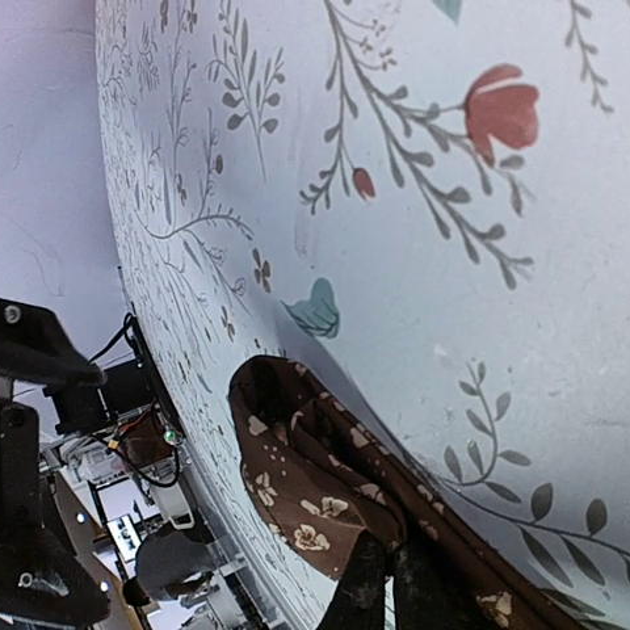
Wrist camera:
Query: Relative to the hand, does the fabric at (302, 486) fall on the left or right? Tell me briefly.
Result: left
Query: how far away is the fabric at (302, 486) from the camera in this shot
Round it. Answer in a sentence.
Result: I'd estimate 9 centimetres.
